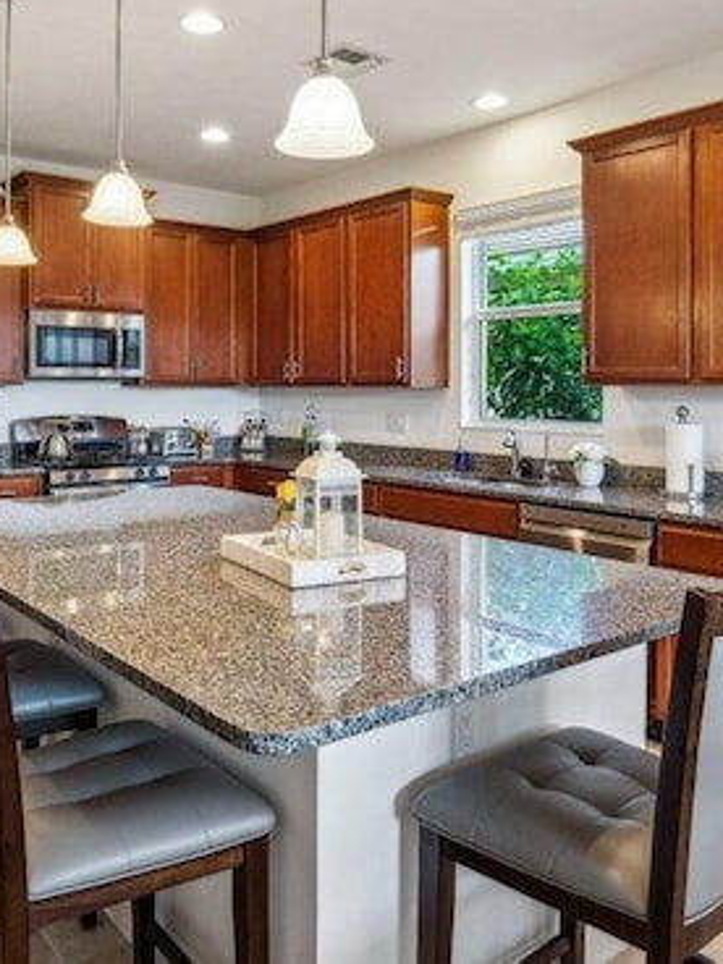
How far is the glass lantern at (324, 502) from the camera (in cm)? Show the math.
Opposite edges: (327, 431), (327, 557)
Actual span ≈ 28.6 cm
Apparent span = 557 - 431 = 126 px
Focal length ≈ 910 px
Depth = focal length · actual span / apparent span = 910 · 28.6 / 126 = 206.6 cm
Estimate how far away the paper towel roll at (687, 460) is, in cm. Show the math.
Opposite edges: (684, 422), (684, 499)
Actual span ≈ 30.6 cm
Apparent span = 499 - 422 = 77 px
Depth = focal length · actual span / apparent span = 910 · 30.6 / 77 = 361.6 cm
